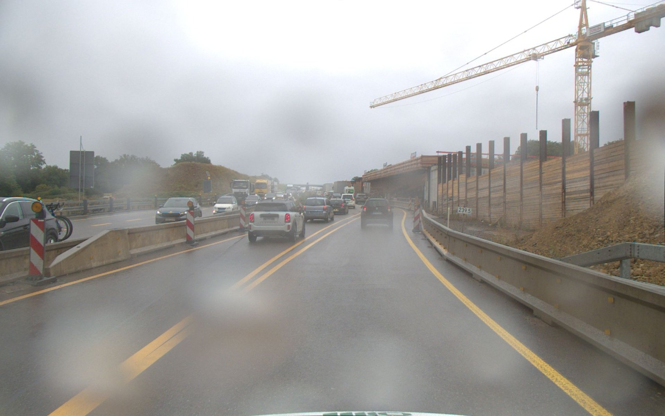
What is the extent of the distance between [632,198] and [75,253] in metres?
14.2

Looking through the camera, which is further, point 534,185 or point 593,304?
point 534,185

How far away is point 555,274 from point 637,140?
20.7 metres

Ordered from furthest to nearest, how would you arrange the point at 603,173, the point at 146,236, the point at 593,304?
the point at 603,173
the point at 146,236
the point at 593,304

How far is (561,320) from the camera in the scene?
7.21 meters

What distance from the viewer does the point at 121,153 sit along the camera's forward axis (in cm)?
1125

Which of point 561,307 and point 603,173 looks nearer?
point 561,307

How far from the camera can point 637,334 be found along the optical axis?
553cm

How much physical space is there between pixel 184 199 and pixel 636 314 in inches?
652

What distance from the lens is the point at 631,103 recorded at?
26.1m

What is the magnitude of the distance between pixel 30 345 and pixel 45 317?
0.55 meters

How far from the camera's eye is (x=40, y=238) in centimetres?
1025

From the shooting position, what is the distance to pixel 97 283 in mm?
10804

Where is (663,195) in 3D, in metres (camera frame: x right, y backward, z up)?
(8.56, -14.70, 0.22)

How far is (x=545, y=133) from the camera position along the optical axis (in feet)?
116

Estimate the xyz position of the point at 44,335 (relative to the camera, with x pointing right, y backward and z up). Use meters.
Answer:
(-5.46, -10.42, -2.32)

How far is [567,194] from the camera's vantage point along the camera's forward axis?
1257 inches

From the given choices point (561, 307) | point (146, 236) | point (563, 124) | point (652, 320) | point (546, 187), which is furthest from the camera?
point (546, 187)

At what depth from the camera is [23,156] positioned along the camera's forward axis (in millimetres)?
10448

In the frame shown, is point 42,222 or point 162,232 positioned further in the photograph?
point 162,232

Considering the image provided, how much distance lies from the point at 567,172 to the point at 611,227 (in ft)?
58.0

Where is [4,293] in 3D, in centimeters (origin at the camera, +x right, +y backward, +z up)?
(-602, -1008, -153)

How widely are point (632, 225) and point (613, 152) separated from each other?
14.5m
